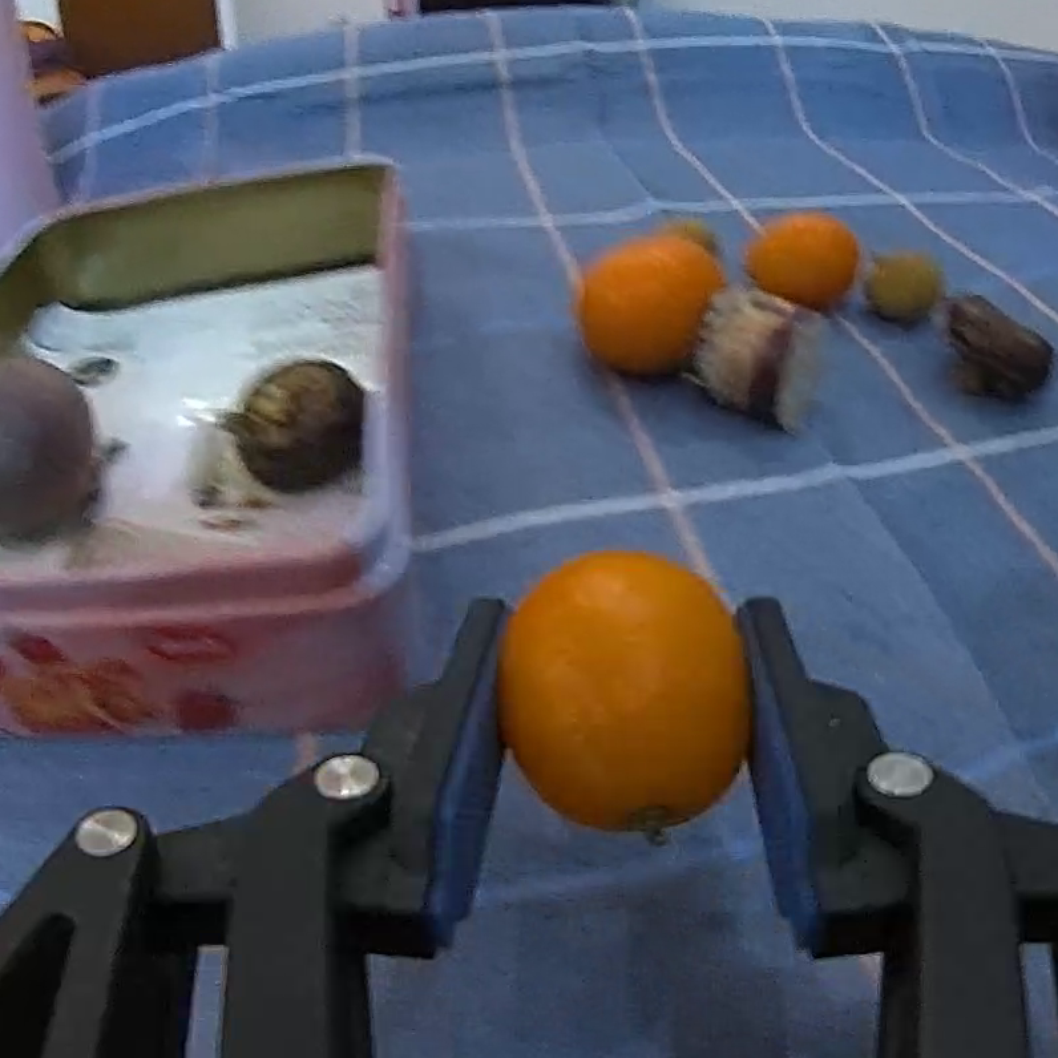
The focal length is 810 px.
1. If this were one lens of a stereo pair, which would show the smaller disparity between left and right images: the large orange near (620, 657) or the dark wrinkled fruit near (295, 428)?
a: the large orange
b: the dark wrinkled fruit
b
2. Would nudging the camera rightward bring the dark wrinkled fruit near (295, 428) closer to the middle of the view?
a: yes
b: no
b
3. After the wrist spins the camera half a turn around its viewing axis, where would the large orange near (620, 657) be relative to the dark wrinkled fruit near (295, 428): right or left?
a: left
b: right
a
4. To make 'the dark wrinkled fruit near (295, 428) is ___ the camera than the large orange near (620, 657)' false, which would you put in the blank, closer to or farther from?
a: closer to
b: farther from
a
